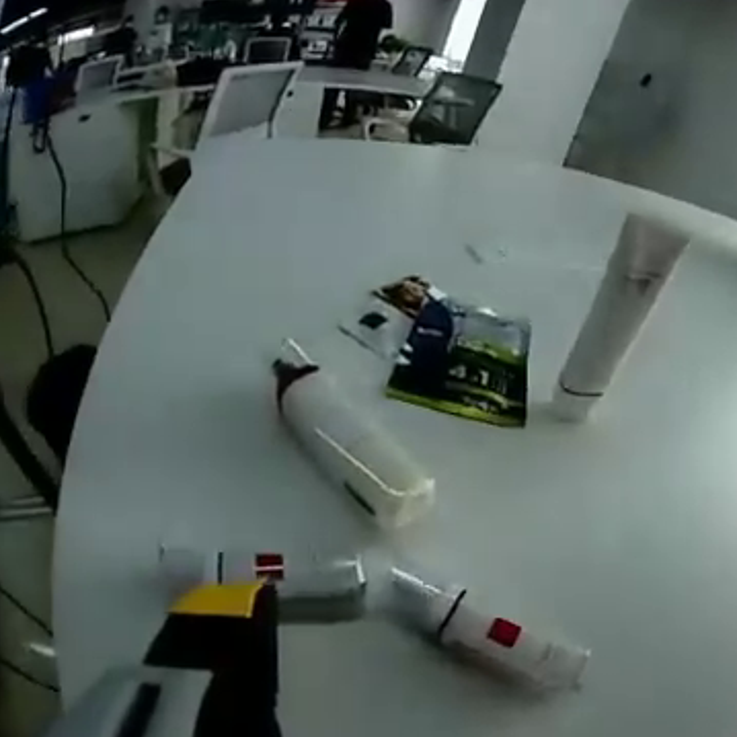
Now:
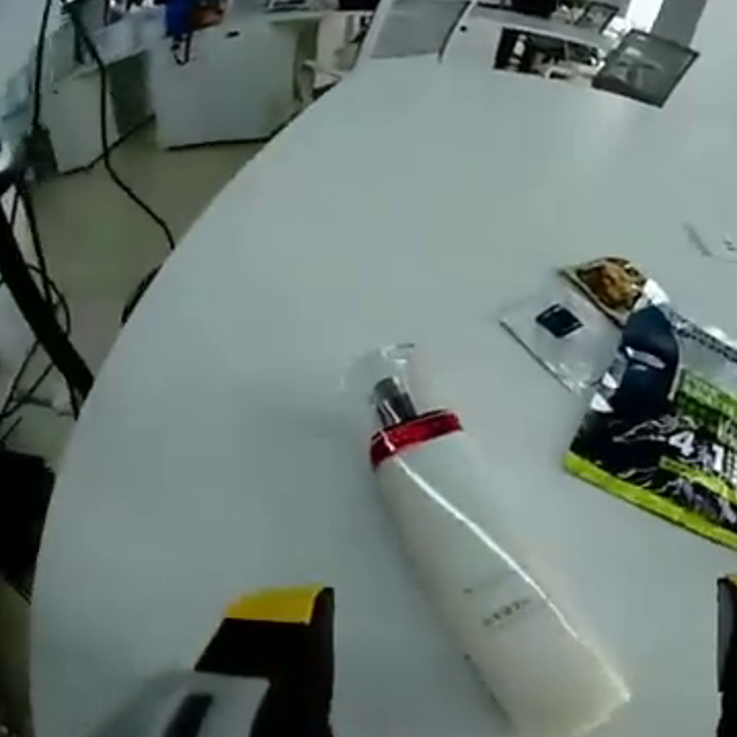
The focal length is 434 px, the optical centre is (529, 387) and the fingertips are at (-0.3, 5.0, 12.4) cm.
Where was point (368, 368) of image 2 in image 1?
[266, 355]
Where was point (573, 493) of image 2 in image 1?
[392, 407]
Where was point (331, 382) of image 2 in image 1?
[242, 373]
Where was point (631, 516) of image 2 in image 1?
[428, 414]
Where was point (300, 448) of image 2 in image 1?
[230, 411]
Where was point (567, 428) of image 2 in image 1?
[384, 375]
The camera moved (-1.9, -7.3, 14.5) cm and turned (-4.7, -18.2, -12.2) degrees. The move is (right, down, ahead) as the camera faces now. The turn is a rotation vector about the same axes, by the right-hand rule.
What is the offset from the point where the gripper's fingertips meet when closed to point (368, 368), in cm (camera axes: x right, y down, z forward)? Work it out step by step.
In image 1: (266, 355)
Lens distortion: too large to triangulate
Depth ~ 19.1 cm
Right of the camera ~ -7.5 cm
Down from the camera ~ -0.9 cm
Offset = (right, down, depth) - fingertips = (-7.5, -0.9, 19.1) - (-0.3, 5.0, 12.4) = (-7.2, -5.9, 6.7) cm
If I closed now, would that point be between the fingertips? no
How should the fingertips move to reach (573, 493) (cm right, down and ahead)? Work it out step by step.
In image 1: (392, 407)
Lens distortion: small
With the camera's turn undone = (392, 407) rotated by (4.7, 18.2, 12.2) degrees = (536, 357)
Parallax in y = 357 - 493 = -136 px
Pixels from centre = 357 - 387 = -30 px
Depth = (focal length * move down - pixels from centre * move ahead) / parallax = (434 * (-7.3) - (-30) * 14.5) / (-136) = (-3168.2 - (-435)) / (-136) = -2733.2 / (-136) = 20.1 cm
Right of the camera = (x - centre x) * depth / focal length = (573 - 529) * 20.1 / 434 = 2.0 cm
Down from the camera = (y - centre y) * depth / focal length = (493 - 387) * 20.1 / 434 = 4.9 cm
Offset = (right, down, depth) - fingertips = (2.0, 4.9, 20.1) - (-0.3, 5.0, 12.4) = (2.3, -0.1, 7.7) cm
If I closed now, would that point be between the fingertips? no
